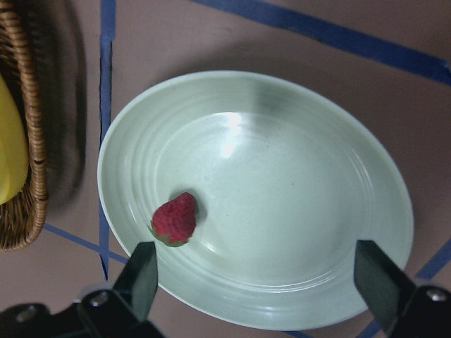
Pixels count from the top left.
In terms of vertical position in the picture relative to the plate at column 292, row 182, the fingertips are further down.
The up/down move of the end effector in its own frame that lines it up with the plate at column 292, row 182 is 20 millimetres up.
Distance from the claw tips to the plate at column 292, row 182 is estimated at 58 millimetres.
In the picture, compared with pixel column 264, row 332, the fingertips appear higher.
